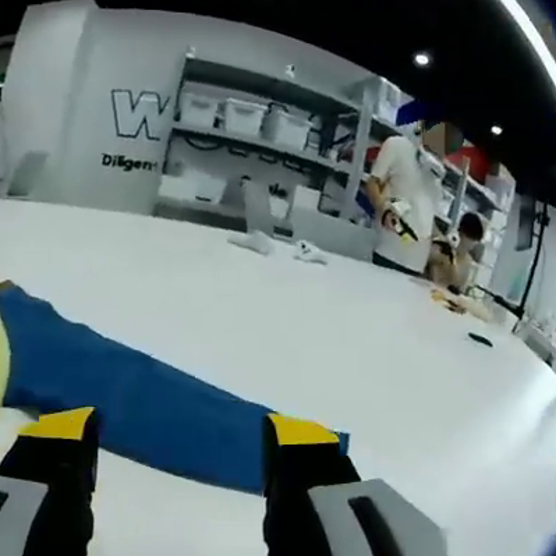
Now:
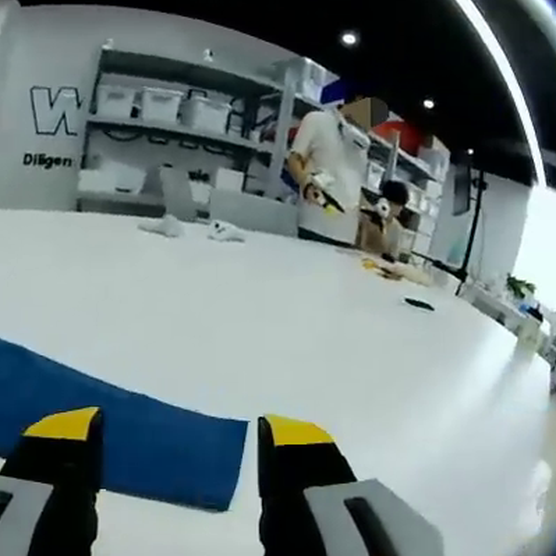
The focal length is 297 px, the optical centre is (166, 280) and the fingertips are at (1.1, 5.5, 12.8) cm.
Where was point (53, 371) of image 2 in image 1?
[173, 378]
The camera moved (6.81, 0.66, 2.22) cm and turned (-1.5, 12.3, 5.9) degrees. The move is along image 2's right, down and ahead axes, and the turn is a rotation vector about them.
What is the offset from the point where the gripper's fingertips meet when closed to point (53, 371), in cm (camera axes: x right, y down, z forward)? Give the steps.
Same point in image 1: (173, 378)
Lens distortion: too large to triangulate
Depth by eye: about 25.3 cm
Right of the camera: about -10.5 cm
Down from the camera: about 8.4 cm
Offset = (right, down, depth) - fingertips = (-10.5, 8.4, 25.3) - (1.1, 5.5, 12.8) = (-11.6, 2.9, 12.5) cm
Would the fingertips close on that exact spot? no
